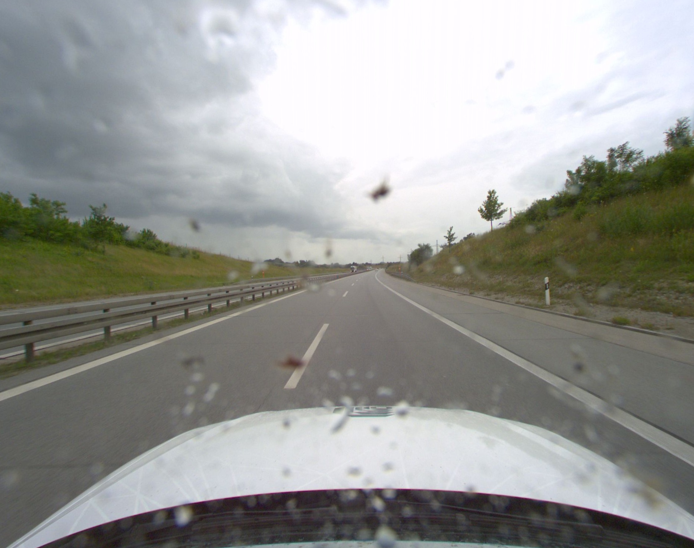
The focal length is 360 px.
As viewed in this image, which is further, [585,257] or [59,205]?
[59,205]

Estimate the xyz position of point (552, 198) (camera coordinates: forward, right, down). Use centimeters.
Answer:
(3724, 2173, -780)

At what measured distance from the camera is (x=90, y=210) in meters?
39.8

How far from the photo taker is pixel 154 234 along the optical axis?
61.1 metres

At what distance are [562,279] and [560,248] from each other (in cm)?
503

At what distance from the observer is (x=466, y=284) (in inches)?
1085

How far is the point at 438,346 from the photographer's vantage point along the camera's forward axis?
716 centimetres

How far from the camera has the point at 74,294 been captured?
27.1 meters

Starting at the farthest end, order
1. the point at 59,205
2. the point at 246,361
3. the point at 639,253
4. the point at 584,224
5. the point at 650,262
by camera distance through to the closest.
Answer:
the point at 59,205 > the point at 584,224 > the point at 639,253 > the point at 650,262 > the point at 246,361

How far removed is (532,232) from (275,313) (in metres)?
23.9

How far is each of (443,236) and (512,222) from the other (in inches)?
881

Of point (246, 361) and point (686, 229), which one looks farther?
point (686, 229)

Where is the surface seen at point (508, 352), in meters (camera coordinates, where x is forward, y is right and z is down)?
(6.57, 2.99, 1.43)

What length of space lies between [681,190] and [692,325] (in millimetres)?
14629

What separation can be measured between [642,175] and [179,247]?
221 feet

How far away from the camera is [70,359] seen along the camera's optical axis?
6.74m

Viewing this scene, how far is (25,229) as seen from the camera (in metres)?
34.5

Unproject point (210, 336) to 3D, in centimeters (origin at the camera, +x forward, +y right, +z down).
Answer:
(881, -325, 148)

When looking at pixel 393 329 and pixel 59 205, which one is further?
pixel 59 205

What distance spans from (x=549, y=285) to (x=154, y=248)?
192ft

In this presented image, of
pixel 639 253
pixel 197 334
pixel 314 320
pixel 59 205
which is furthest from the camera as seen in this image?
pixel 59 205

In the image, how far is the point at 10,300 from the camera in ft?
72.9

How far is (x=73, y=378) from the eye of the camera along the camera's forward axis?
5.59 metres
